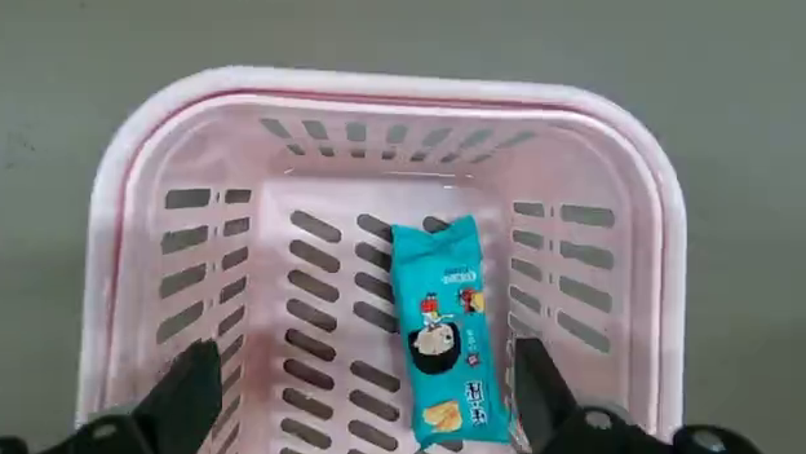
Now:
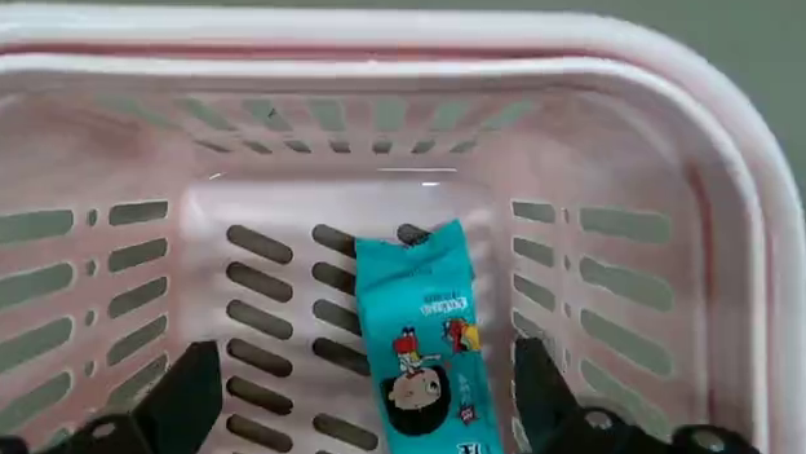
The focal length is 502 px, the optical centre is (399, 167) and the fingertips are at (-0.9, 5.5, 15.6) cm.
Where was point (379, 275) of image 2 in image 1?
[410, 253]
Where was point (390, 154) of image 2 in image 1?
[424, 162]
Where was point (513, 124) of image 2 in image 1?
[517, 147]
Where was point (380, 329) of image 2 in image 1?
[409, 293]
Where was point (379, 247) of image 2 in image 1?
[410, 233]
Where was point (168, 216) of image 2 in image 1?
[251, 201]
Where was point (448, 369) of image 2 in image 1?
[460, 325]
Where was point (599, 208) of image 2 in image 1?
[574, 206]
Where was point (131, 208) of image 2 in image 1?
[233, 192]
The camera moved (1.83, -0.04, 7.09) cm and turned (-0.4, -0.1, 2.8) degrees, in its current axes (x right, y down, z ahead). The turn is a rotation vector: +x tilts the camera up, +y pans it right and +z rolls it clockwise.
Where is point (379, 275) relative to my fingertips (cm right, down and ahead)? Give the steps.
Same point in image 1: (410, 253)
Lens distortion: small
Corrected for the turn = (410, 253) rotated by (0.4, 0.1, -2.8) degrees = (415, 249)
Parallax in x = 415 - 379 = 36 px
Pixels from centre = 415 - 399 = 16 px
Depth = (focal length × move right - pixels from centre × move ahead) / parallax = (502 × 1.83 - 16 × 7.09) / 36 = (918.66 - 113.44) / 36 = 805.22 / 36 = 22.4 cm
Right of the camera = (x - centre x) × depth / focal length = (379 - 399) × 22.4 / 502 = -0.9 cm
Down from the camera = (y - centre y) × depth / focal length = (275 - 167) × 22.4 / 502 = 4.8 cm
From the fingertips = (right, down, depth) - fingertips = (-0.9, 4.8, 22.4) - (-0.9, 5.5, 15.6) = (0.0, -0.7, 6.8) cm
Between the fingers? no
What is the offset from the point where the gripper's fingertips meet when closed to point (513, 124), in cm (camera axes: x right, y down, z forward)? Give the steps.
Same point in image 1: (517, 147)
Lens distortion: small, but there's too little parallax to triangulate reliably
Depth ≈ 15.8 cm
Right of the camera = (x - centre x) × depth / focal length = (513 - 399) × 15.8 / 502 = 3.6 cm
Down from the camera = (y - centre y) × depth / focal length = (124 - 167) × 15.8 / 502 = -1.4 cm
From the fingertips = (right, down, depth) - fingertips = (3.6, -1.4, 15.8) - (-0.9, 5.5, 15.6) = (4.5, -6.9, 0.2) cm
Between the fingers? no
